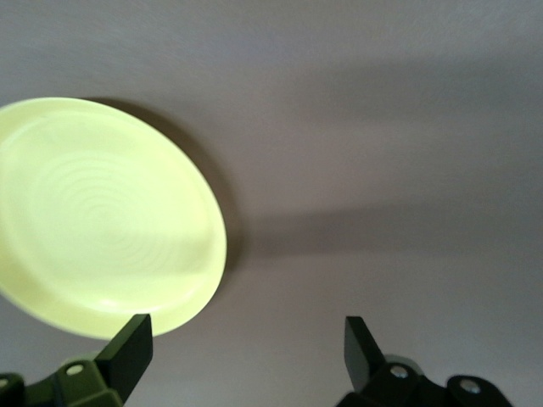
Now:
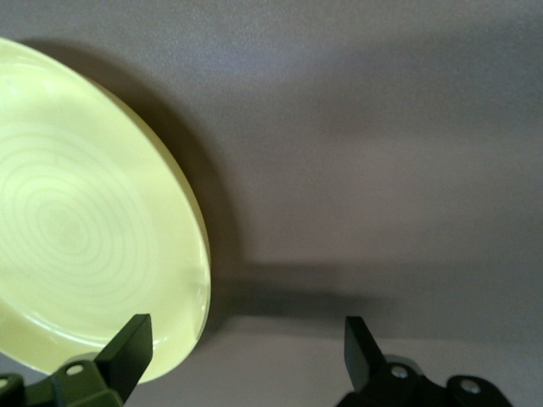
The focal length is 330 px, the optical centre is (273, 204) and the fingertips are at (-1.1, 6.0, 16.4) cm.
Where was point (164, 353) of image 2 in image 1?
[188, 305]
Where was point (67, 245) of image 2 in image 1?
[108, 236]
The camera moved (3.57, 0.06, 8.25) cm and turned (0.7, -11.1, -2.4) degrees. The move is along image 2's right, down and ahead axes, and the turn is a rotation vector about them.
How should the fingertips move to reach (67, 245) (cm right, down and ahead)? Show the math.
In image 1: (108, 236)
Lens distortion: small
Corrected for the turn = (108, 236) rotated by (-0.7, 11.1, 2.4) degrees = (180, 232)
Disparity in x = 180 - 67 = 113 px
Pixels from centre = 180 - 273 = -93 px
Depth = (focal length * move right - pixels from centre * move ahead) / disparity = (330 * 3.57 - (-93) * 8.25) / 113 = (1178.1 - (-767.25)) / 113 = 1945.35 / 113 = 17.2 cm
Right of the camera ≈ -10.9 cm
Down from the camera ≈ 2.2 cm
Offset = (right, down, depth) - fingertips = (-10.9, 2.2, 17.2) - (-1.1, 6.0, 16.4) = (-9.8, -3.8, 0.8) cm
Between the fingers? no
